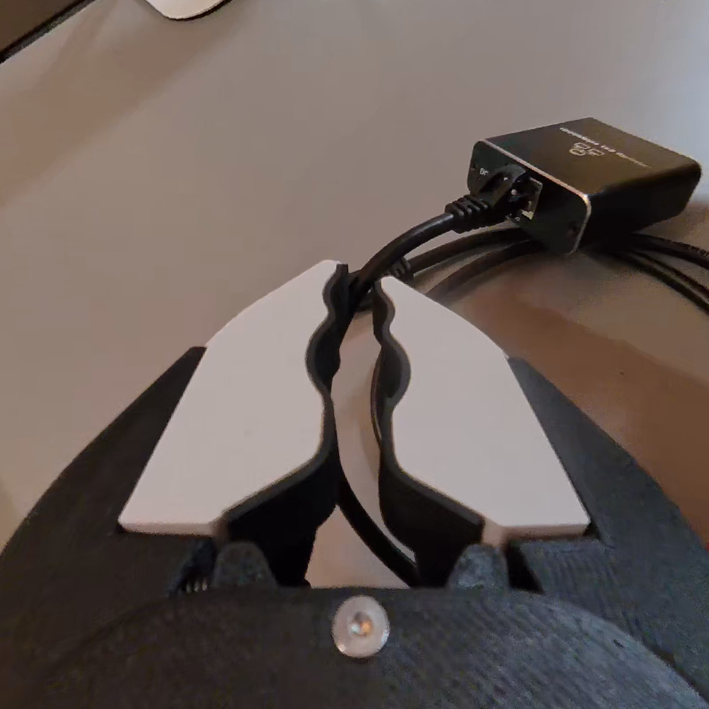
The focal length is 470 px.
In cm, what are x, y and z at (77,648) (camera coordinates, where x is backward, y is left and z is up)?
(-5.3, 2.8, -2.9)

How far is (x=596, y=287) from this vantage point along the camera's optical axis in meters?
0.173

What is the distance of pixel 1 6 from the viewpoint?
1.177 feet

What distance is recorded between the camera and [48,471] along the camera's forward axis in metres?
0.206

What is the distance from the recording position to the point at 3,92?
0.314 meters

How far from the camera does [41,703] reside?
0.050 m

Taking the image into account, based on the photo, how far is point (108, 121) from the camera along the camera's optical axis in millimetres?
276

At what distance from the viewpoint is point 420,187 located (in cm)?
20.7

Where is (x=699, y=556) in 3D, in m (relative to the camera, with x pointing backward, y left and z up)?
(-0.062, -0.045, -0.025)

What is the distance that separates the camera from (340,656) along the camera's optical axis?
0.170ft

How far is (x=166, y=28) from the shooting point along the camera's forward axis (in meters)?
0.296

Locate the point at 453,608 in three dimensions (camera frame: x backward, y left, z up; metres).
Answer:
(-0.055, -0.011, -0.027)
